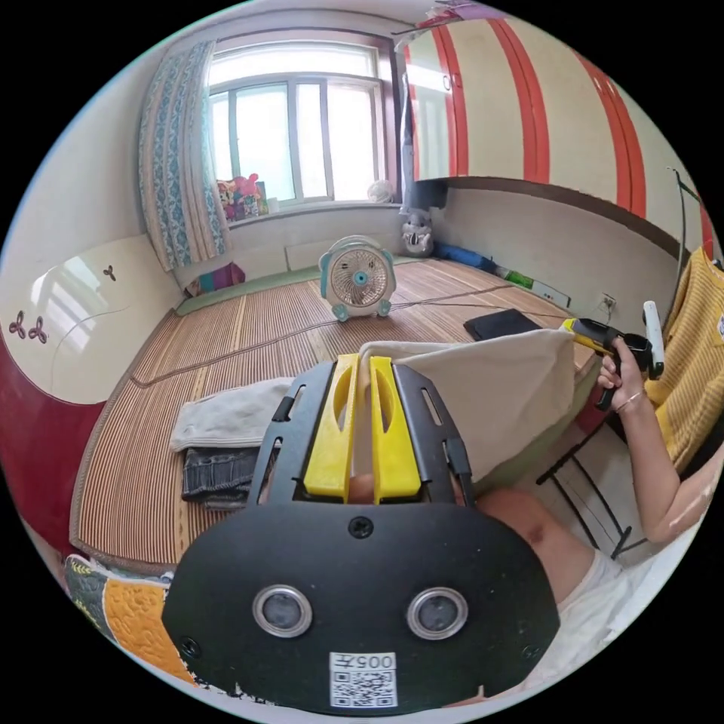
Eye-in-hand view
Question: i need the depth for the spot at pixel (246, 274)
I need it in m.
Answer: I'd estimate 1.48 metres.

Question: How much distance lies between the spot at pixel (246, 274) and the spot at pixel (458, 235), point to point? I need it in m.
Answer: approx 1.92 metres

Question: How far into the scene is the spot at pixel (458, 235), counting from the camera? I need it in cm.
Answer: That's 167 centimetres.

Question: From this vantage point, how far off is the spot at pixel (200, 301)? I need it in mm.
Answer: Approximately 1268 millimetres.

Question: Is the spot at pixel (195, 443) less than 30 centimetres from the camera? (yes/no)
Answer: no

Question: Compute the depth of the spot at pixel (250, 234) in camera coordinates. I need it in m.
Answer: The camera is 1.33 metres from the spot at pixel (250, 234).

